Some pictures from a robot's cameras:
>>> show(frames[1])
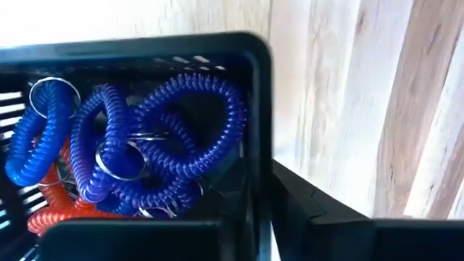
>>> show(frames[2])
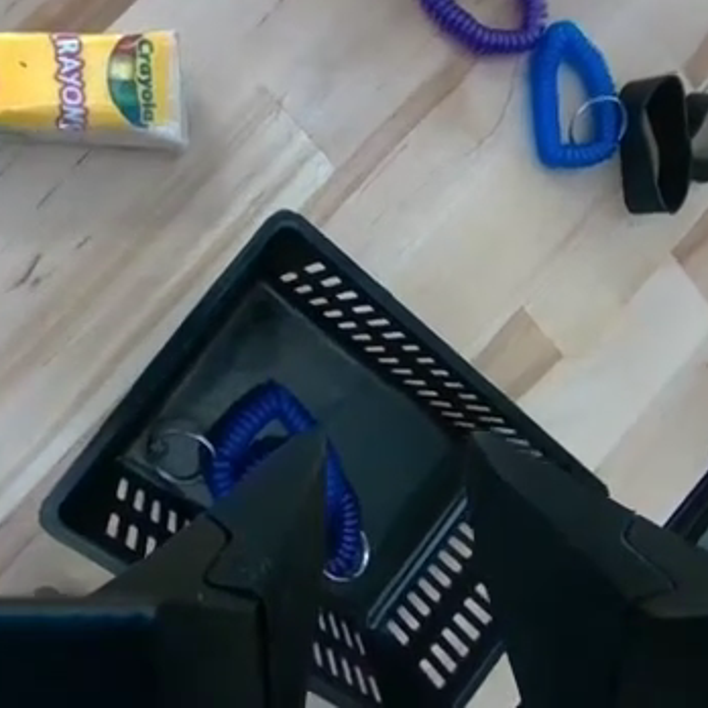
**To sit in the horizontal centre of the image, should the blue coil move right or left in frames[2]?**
left

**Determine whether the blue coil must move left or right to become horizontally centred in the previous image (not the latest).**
right

